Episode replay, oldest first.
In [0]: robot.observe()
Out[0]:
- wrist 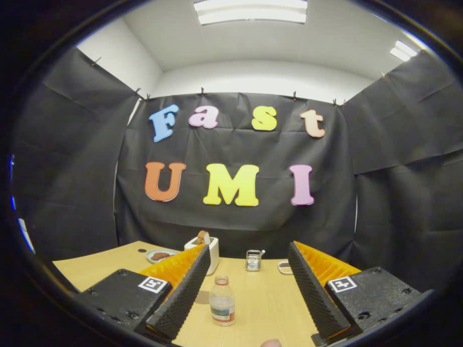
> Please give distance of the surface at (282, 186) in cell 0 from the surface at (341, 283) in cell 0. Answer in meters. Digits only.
0.970
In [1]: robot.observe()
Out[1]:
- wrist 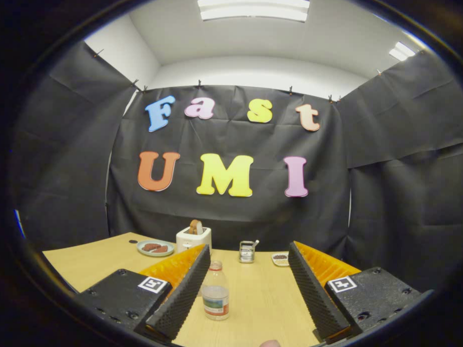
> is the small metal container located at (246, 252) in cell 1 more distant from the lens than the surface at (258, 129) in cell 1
No.
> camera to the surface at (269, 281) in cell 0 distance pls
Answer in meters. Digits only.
0.522
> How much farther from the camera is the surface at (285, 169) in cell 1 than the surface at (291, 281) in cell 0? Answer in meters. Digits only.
0.511
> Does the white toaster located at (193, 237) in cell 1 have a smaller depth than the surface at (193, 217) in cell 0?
Yes.
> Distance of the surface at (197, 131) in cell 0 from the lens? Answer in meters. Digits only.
1.212
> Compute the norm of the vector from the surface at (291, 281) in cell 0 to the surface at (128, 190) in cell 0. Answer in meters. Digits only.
1.281
